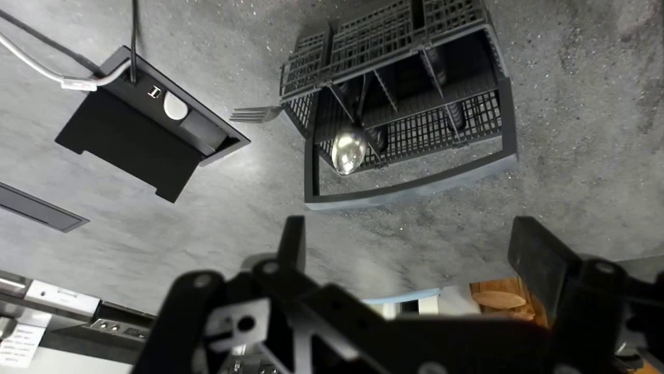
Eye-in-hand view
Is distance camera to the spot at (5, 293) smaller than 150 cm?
no
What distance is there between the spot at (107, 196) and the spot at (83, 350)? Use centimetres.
approx. 323.0 cm
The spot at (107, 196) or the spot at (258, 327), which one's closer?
the spot at (258, 327)
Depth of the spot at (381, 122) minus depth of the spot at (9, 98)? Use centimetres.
approx. -19.0 cm
